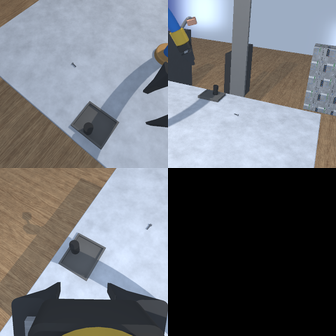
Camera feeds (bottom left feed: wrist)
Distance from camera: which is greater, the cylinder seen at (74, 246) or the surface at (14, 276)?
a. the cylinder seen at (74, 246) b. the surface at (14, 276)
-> b
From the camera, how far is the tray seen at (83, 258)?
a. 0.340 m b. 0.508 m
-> a
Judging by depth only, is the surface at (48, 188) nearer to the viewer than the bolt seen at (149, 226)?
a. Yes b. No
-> b
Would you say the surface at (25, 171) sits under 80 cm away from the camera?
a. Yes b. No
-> b
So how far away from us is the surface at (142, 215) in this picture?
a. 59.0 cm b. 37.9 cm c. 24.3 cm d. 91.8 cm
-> b
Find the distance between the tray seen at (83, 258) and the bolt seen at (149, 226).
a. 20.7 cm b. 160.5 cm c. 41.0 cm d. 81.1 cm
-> a
